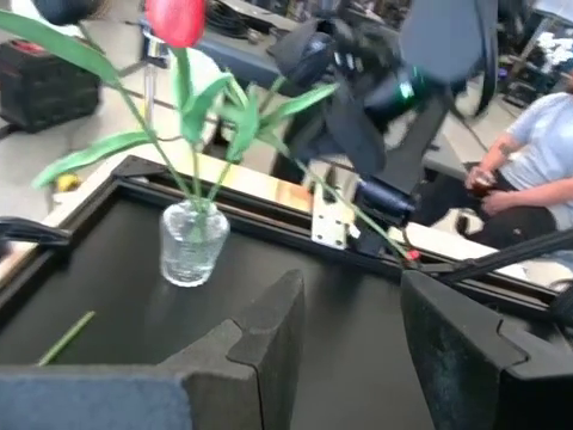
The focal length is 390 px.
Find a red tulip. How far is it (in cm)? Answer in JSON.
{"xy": [179, 36], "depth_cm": 23.4}
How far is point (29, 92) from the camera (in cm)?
177.2
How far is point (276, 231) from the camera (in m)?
0.560
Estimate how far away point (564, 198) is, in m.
1.448
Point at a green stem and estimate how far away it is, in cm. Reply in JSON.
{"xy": [147, 130], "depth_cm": 32.9}
